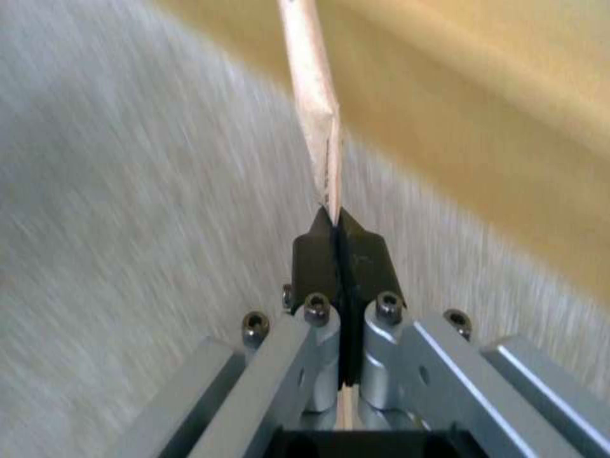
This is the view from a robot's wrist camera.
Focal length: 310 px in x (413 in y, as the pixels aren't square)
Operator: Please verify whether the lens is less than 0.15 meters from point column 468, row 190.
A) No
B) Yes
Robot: A) No
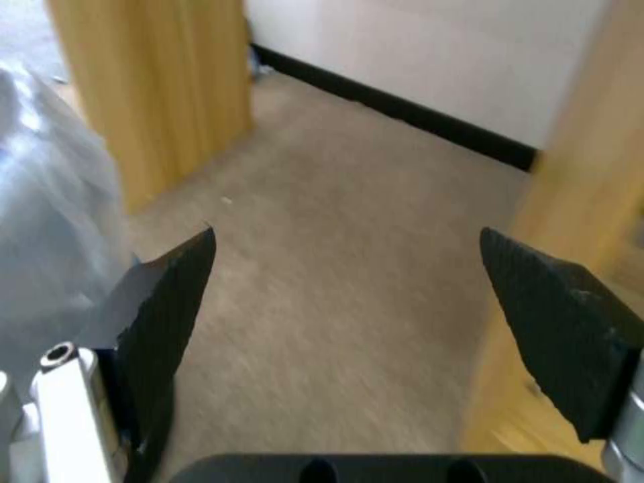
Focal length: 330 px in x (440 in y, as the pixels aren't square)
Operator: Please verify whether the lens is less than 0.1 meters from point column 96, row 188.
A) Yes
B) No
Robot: B) No
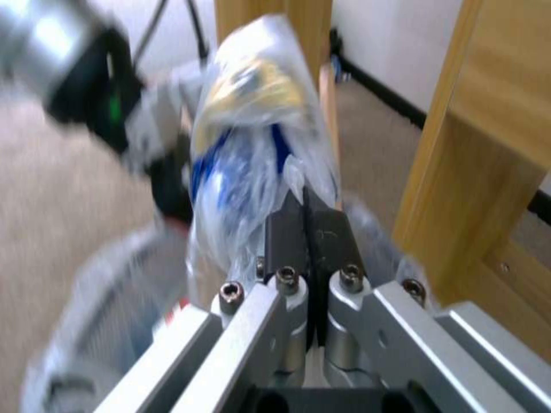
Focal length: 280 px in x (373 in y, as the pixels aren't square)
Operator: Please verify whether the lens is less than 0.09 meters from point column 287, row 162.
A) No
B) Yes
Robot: A) No
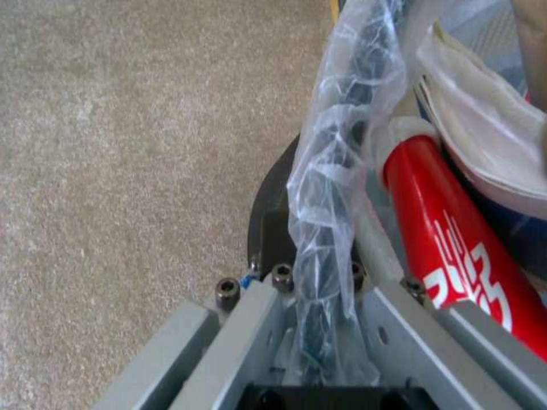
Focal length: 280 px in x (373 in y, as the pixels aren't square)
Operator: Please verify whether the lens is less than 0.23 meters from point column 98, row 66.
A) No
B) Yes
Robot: A) No
